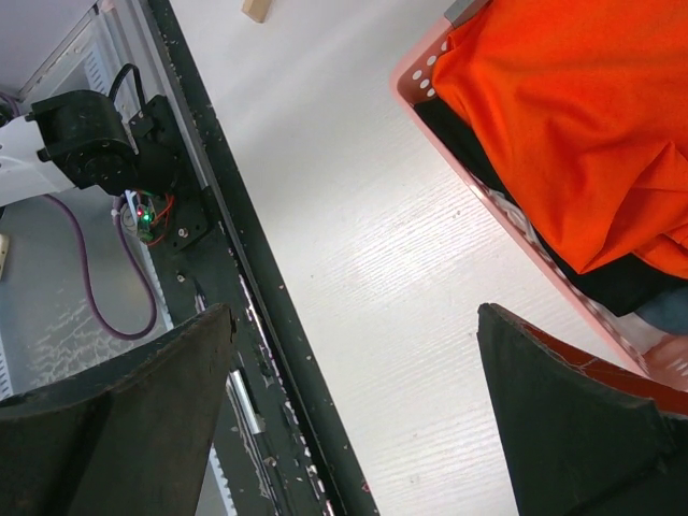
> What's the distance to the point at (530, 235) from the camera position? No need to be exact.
About 31 cm
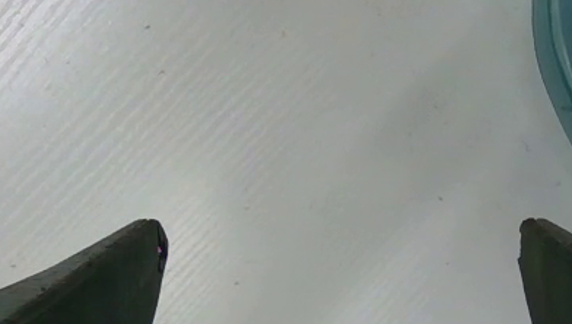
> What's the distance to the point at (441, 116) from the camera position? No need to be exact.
About 30 cm
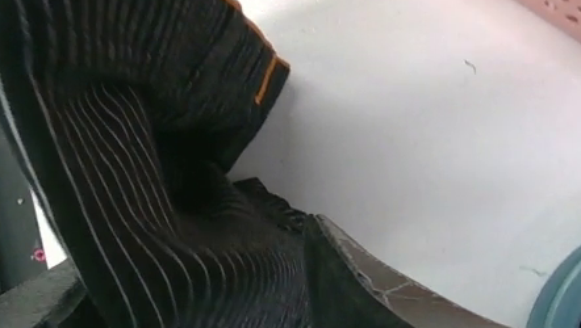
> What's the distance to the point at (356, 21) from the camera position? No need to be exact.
About 39 cm
